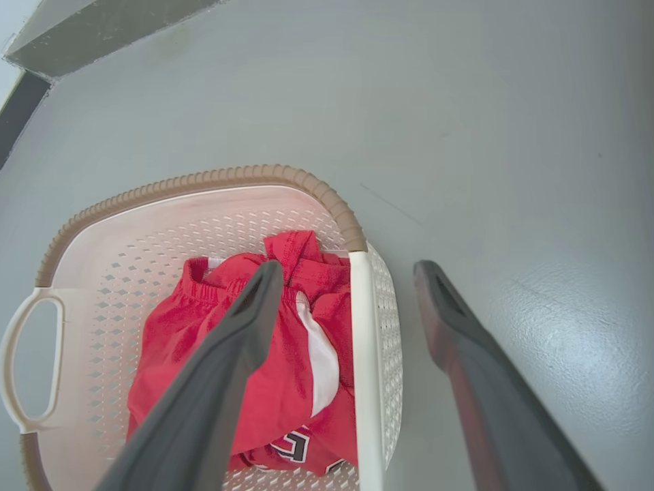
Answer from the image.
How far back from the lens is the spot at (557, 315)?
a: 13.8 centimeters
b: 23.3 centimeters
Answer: b
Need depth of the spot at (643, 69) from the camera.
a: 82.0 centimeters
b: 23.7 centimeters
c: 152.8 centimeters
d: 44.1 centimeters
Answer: b
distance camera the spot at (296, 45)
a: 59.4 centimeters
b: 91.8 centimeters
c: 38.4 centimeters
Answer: c
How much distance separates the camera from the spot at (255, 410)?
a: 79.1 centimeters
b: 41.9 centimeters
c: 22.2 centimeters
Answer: c
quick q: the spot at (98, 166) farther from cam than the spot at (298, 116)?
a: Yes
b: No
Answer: a
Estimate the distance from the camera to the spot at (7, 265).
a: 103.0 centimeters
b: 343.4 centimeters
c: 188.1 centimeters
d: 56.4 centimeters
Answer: d
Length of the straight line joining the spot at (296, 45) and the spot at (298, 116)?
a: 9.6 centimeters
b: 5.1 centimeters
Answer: a
